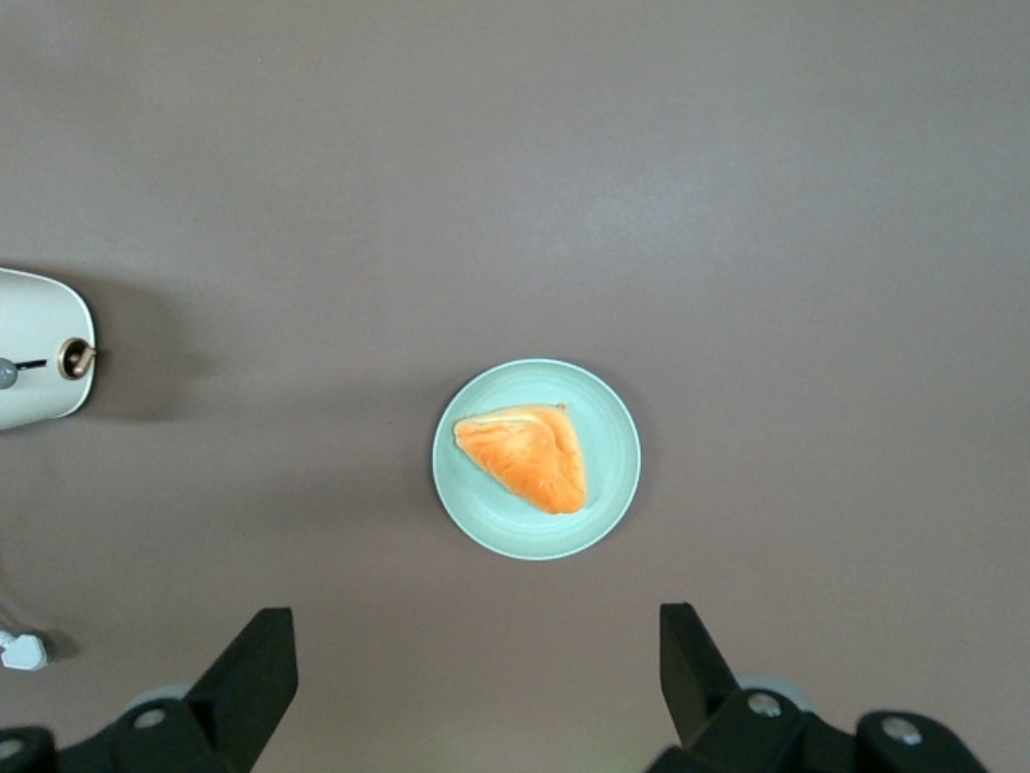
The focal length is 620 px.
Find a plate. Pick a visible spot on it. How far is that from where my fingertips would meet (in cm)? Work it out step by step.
Where the fingertips would meet: at (483, 600), depth ≈ 15.5 cm
Plate: at (506, 524), depth ≈ 61.4 cm
Forward = object depth − fingertip depth = 61.4 − 15.5 = 45.9 cm
Right of the fingertips ≈ -0.6 cm
Down from the fingertips ≈ 8.2 cm
Total distance = √(forward² + right² + down²) = √(45.9² + (-0.6)² + 8.2²) = 46.6 cm
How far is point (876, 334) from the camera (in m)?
0.60
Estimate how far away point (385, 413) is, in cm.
61.0
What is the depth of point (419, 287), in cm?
59.2
